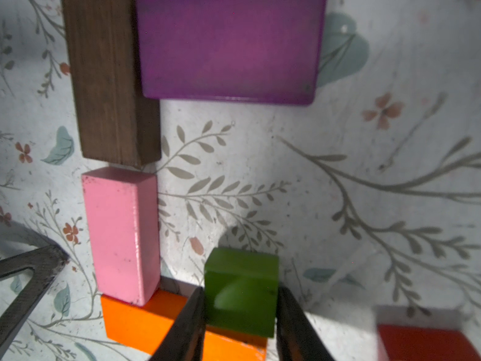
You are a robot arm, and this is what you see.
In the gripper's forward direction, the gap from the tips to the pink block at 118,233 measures 1 cm.
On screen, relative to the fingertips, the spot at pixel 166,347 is lower.
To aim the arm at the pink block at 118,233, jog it 6 cm to the left and 3 cm up.
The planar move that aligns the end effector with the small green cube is 0 cm to the left and 2 cm up.
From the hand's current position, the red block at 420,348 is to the right.
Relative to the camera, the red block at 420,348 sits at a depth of 8 cm.
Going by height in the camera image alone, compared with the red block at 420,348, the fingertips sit higher.
